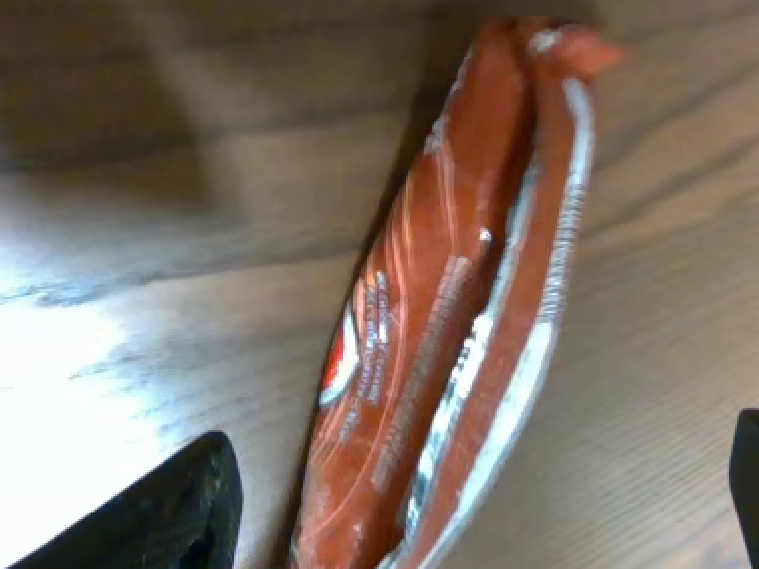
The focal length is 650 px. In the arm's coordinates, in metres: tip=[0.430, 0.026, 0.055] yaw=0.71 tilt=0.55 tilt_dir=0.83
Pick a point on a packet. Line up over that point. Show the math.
Packet: at (444, 338)
Going straight down, the gripper lands at: (320, 307)
Error right in the image ≈ 0.016 m
Error up in the image ≈ 0.002 m
Image right, in the arm's axes = (cos(yaw), sin(yaw)) = (cos(0.71), sin(0.71)) = (0.758, 0.652)
Image up, in the arm's axes = (-sin(yaw), cos(yaw)) = (-0.652, 0.758)
Move = error right × image right + error up × image up = 0.016 × (0.758, 0.652) + 0.002 × (-0.652, 0.758) = (0.011, 0.012) m
Target = tip + move = (0.430, 0.026) + (0.011, 0.012) = (0.441, 0.038) m
Distance to move = √(0.011² + 0.012²) = 0.016 m
Lined up before the move (within 0.02 m)? 0.016 < 0.02, so yes
